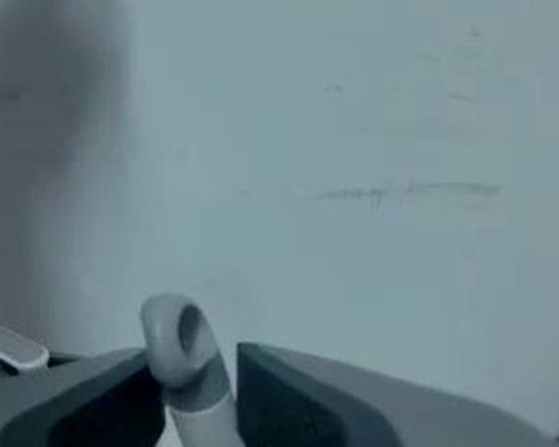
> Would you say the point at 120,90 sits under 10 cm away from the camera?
No
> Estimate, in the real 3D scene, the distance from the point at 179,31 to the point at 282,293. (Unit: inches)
Roughly 13.2 in
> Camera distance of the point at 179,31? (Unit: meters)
Roughly 0.262 m
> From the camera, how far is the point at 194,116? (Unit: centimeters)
Roughly 29.2 cm
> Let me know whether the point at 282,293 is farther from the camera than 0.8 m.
No
